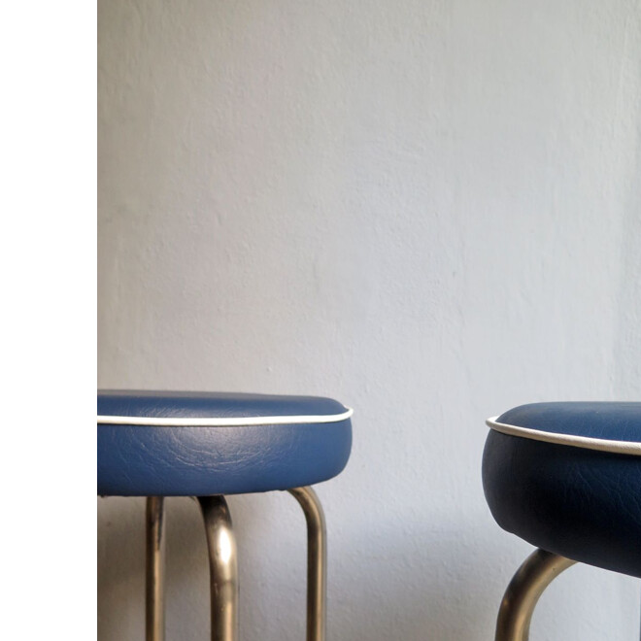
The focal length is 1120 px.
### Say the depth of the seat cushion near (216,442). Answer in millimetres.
1178

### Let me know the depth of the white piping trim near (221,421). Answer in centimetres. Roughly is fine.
118

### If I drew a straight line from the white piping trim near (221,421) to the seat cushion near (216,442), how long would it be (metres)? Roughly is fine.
0.02

